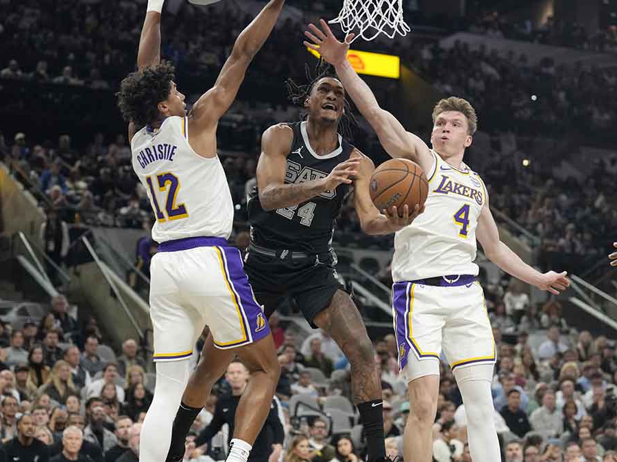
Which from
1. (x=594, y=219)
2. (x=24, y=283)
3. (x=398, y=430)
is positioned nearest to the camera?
(x=398, y=430)

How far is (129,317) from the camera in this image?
50.4 feet

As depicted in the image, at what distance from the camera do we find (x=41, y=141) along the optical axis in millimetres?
23104

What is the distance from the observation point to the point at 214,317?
18.8 ft

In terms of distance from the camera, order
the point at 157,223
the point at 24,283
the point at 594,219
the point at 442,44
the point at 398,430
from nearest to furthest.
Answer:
1. the point at 157,223
2. the point at 398,430
3. the point at 24,283
4. the point at 594,219
5. the point at 442,44

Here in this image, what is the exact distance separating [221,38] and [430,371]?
21.4 m

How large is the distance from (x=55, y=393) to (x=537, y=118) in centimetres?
2049

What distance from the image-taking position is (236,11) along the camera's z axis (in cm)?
2888

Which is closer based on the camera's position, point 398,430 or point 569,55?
point 398,430

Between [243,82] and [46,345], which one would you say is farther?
[243,82]

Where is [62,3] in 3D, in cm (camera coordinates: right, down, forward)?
(-609, -564, 2485)

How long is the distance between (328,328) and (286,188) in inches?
40.9

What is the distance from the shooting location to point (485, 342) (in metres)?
6.57

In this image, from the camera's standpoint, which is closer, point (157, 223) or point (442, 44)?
point (157, 223)

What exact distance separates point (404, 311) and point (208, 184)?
168cm

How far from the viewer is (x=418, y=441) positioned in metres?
6.18

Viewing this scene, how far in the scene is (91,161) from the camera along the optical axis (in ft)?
67.9

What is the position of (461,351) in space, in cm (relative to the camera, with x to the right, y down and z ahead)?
(100, 79, 654)

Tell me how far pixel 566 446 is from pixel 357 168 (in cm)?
892

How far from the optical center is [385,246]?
67.3 feet

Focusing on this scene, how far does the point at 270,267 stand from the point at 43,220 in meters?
12.1

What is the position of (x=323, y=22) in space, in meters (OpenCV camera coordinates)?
(0.09, -1.27, 6.10)

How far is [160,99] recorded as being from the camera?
584 centimetres
